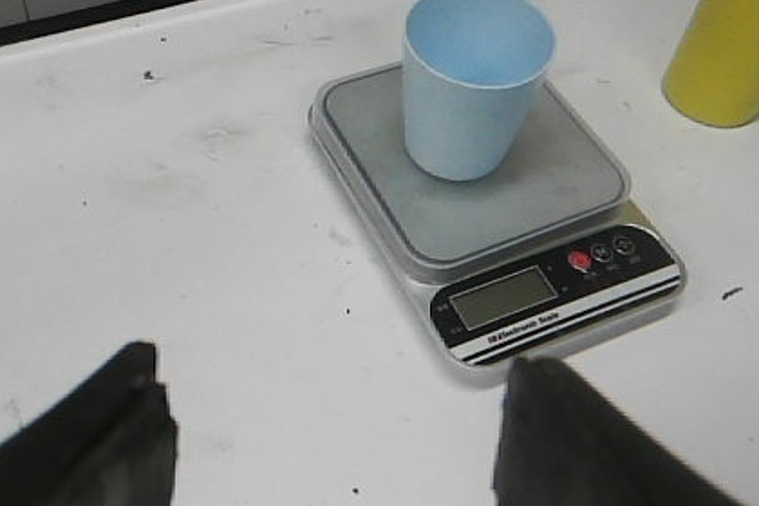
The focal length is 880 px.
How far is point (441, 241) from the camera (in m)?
0.458
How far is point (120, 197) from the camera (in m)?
0.508
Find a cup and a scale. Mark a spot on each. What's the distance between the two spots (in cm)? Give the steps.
Cup: at (479, 44), depth ≈ 46.9 cm
Scale: at (530, 257), depth ≈ 47.2 cm
Gap across the image ≈ 11.6 cm
Depth gap = 47.2 − 46.9 = 0.3 cm
Total distance = √(gap across the image² + depth gap²) = √(11.6² + 0.3²) = 11.6 cm
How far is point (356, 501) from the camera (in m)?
0.405
